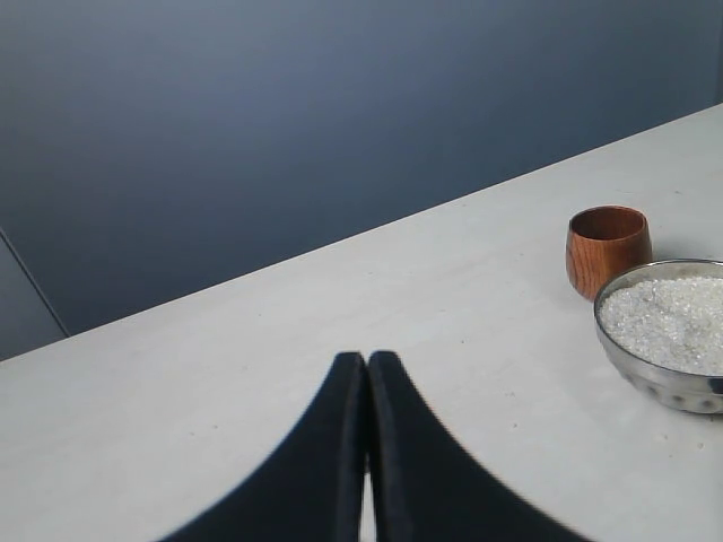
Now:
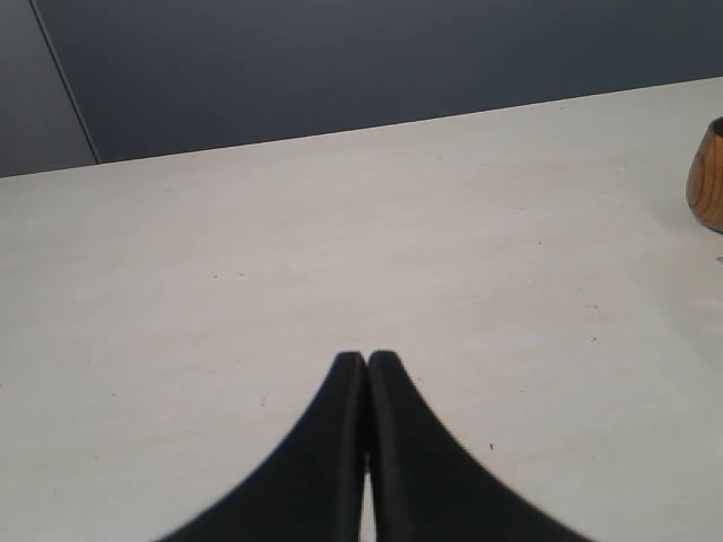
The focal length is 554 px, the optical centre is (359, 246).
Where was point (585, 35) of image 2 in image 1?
[475, 129]
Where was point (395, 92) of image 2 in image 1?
[325, 205]
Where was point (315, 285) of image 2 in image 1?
[283, 420]
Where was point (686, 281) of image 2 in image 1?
[579, 355]
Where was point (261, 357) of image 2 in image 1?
hidden
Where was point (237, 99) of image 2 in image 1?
[184, 240]
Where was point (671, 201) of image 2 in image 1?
[560, 281]
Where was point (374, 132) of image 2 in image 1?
[311, 256]
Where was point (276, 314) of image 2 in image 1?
[253, 457]
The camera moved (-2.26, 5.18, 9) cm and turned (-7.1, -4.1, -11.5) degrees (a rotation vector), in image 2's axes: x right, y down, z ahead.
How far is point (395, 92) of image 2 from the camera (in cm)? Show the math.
Match in image 1: (325, 205)
Lens distortion: small
With the camera's turn undone = (325, 205) rotated by (7.1, 4.1, 11.5) degrees = (380, 133)
Shift in y = 133 − 92 = 41 px
Pixels from centre = 133 − 246 = -113 px
Depth = (focal length × move down − pixels from centre × move ahead) / shift = (554 × 5.18 − (-113) × 9) / 41 = (2869.72 − (-1017)) / 41 = 3886.72 / 41 = 94.8 cm
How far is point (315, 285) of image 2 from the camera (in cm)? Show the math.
Match in image 1: (283, 420)
Lens distortion: small
With the camera's turn undone = (283, 420) rotated by (7.1, 4.1, 11.5) degrees = (299, 332)
Shift in y = 332 − 285 = 47 px
Pixels from centre = 332 − 246 = 86 px
Depth = (focal length × move down − pixels from centre × move ahead) / shift = (554 × 5.18 − 86 × 9) / 47 = (2869.72 − 774) / 47 = 2095.72 / 47 = 44.6 cm
